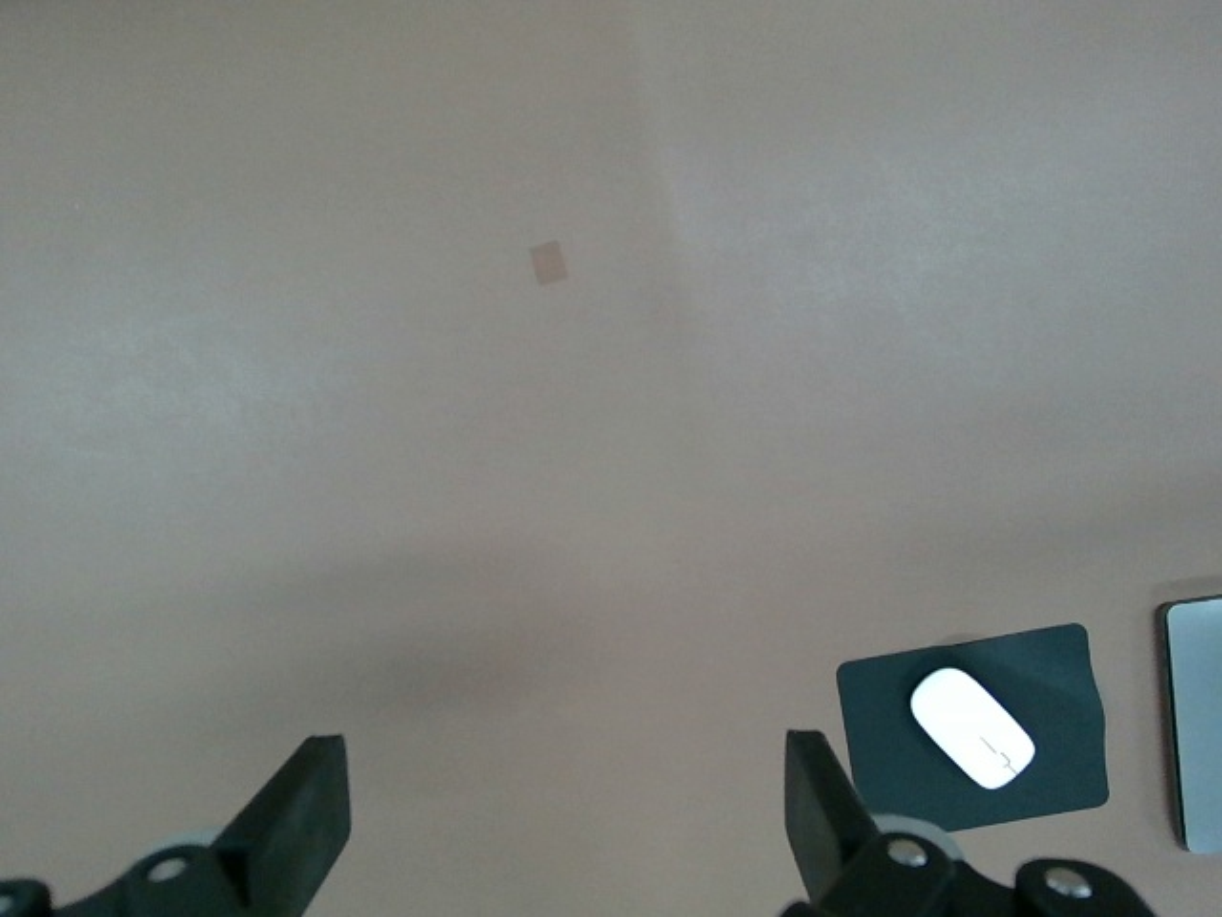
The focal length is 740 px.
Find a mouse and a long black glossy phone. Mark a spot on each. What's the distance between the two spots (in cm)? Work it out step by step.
Mouse: pixel (965, 721), depth ≈ 58.9 cm
Long black glossy phone: pixel (1194, 621), depth ≈ 59.4 cm
Gap in the image plane ≈ 20.4 cm
Depth gap = 59.4 − 58.9 = 0.5 cm
Distance = √(gap in the image plane² + depth gap²) = √(20.4² + 0.5²) = 20.4 cm
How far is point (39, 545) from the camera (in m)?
0.60
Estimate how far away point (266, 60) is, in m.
0.56
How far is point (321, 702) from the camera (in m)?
0.62
